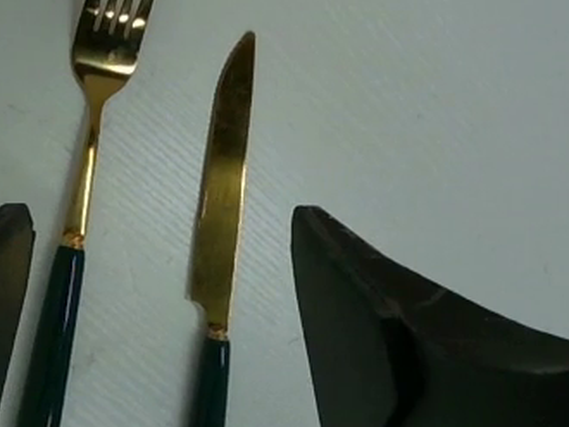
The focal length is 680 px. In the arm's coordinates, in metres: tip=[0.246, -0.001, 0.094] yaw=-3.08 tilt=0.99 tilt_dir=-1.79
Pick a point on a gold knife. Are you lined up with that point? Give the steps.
Gold knife: at (226, 173)
Where the gripper would land if lowered straight down: (80, 201)
Gap right in the picture ≈ 0.057 m
Gap up in the picture ≈ 0.010 m
Picture right, in the arm's axes = (cos(yaw), sin(yaw)) = (cos(-3.08), sin(-3.08)) = (-0.998, -0.062)
Picture up, in the arm's axes = (-sin(yaw), cos(yaw)) = (0.062, -0.998)
Move = gap right × picture right + gap up × picture up = 0.057 × (-0.998, -0.062) + 0.010 × (0.062, -0.998) = (-0.056, -0.014) m
Goal = tip + move = (0.246, -0.001) + (-0.056, -0.014) = (0.190, -0.015) m
Distance to move = √((-0.056)² + (-0.014)²) = 0.058 m
Lined up (within 0.02 m)? 0.058 ≥ 0.02, so no
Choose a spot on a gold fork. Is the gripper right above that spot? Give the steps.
Gold fork: at (93, 109)
Where the gripper would land if lowered straight down: (80, 201)
Gap right in the picture ≈ 0.005 m
Gap up in the picture ≈ 0.032 m
Picture right, in the arm's axes = (cos(yaw), sin(yaw)) = (cos(-3.08), sin(-3.08)) = (-0.998, -0.062)
Picture up, in the arm's axes = (-sin(yaw), cos(yaw)) = (0.062, -0.998)
Move = gap right × picture right + gap up × picture up = 0.005 × (-0.998, -0.062) + 0.032 × (0.062, -0.998) = (-0.003, -0.032) m
Goal = tip + move = (0.246, -0.001) + (-0.003, -0.032) = (0.243, -0.033) m
Distance to move = √((-0.003)² + (-0.032)²) = 0.032 m
Lined up (within 0.02 m)? 0.032 ≥ 0.02, so no
